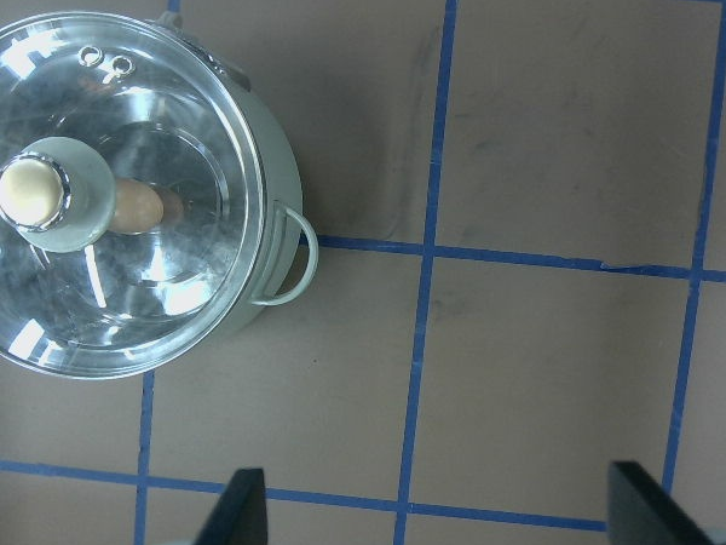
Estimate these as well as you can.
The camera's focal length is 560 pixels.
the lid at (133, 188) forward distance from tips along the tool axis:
26.2 cm
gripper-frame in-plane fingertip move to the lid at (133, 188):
left 20.2 cm / up 9.5 cm
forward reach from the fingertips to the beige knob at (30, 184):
15.4 cm
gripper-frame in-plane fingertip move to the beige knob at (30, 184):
left 20.9 cm / up 9.2 cm
